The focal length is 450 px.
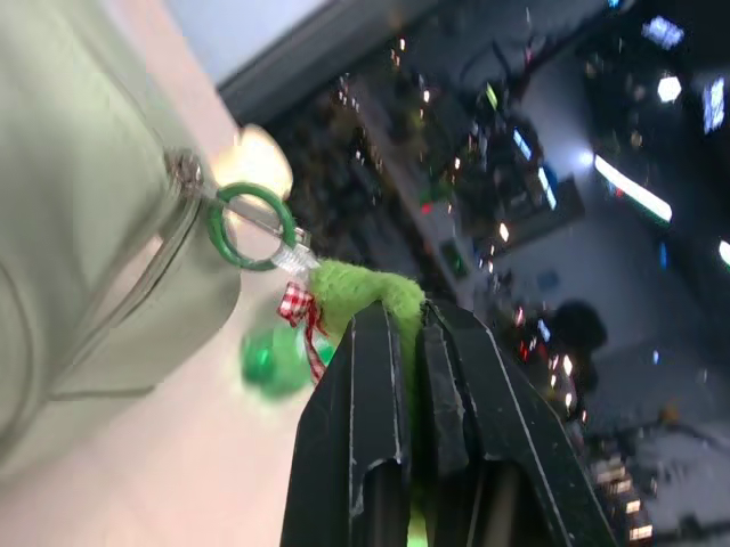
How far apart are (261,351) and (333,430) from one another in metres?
0.316

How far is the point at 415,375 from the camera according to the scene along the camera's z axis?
7.7 cm

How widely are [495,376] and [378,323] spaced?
2.2cm

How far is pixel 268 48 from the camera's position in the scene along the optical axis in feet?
2.247

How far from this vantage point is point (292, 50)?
2.242 ft

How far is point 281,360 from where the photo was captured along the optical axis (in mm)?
349

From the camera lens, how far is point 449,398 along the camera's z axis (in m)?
0.066

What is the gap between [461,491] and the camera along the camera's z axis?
6.1 cm

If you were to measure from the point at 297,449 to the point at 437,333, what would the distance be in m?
0.032

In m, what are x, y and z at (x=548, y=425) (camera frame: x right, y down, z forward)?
(0.027, 0.021, 0.063)

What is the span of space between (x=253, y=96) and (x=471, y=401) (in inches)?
28.89

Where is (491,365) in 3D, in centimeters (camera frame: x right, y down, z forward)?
(2.1, 1.5, 7.2)

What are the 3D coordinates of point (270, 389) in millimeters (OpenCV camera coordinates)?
(-78, 103, 401)

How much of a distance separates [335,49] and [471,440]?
0.751 metres

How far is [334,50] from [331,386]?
2.432 feet

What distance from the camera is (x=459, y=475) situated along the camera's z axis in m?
0.060

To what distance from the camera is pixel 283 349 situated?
1.145 feet

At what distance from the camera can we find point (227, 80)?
2.313 ft
